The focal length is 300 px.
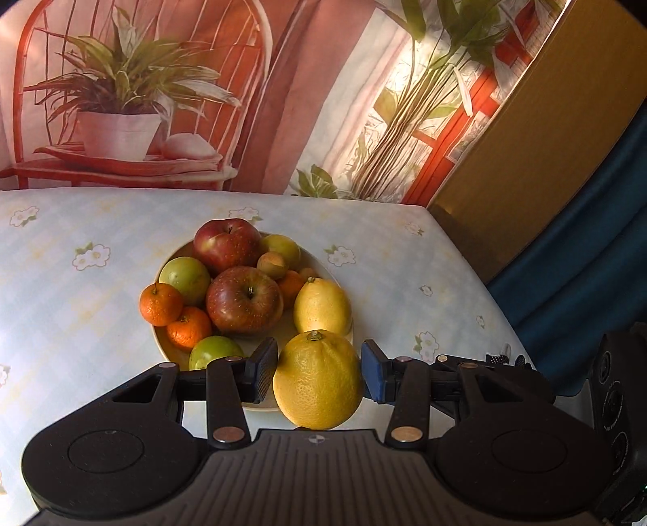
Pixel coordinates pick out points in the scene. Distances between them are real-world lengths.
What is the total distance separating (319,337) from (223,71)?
0.397 m

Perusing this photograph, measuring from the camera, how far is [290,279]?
292 mm

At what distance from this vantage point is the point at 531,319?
65.5cm

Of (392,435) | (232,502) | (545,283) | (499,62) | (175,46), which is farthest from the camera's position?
(545,283)

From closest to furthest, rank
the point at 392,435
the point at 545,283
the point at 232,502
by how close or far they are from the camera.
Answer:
the point at 232,502
the point at 392,435
the point at 545,283

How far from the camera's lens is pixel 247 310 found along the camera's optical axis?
0.236 m

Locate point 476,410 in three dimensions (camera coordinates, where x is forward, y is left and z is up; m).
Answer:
(0.064, -0.041, -0.035)

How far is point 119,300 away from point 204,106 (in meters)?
0.306

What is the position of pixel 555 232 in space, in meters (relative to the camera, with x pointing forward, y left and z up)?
(0.621, -0.636, 0.109)

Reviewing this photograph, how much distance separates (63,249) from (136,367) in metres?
0.166

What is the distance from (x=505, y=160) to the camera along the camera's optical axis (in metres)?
0.605

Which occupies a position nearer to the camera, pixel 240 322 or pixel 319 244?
pixel 240 322

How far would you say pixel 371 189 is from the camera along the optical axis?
657 mm

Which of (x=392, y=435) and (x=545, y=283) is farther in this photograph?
(x=545, y=283)

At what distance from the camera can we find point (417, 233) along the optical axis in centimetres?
52.8

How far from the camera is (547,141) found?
0.523 m

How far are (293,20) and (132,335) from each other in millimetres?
434

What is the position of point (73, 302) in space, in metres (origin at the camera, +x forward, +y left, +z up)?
(0.220, 0.235, -0.028)

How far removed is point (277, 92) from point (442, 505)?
49.8cm

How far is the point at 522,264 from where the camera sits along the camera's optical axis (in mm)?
725

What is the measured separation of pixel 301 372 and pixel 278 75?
42.3 centimetres

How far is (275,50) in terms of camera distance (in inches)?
13.50

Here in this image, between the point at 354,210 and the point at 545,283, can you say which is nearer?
the point at 354,210
